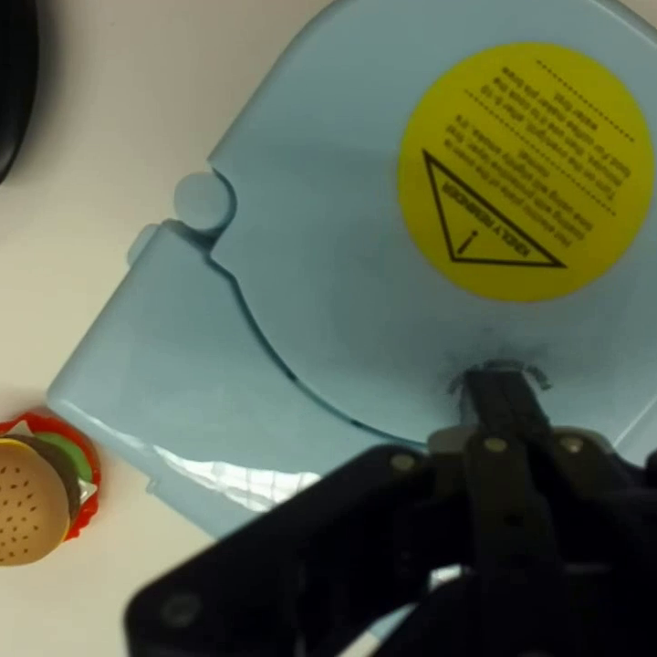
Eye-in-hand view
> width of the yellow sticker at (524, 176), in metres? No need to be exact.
0.07 metres.
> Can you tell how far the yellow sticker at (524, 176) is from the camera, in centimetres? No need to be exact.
17 centimetres.
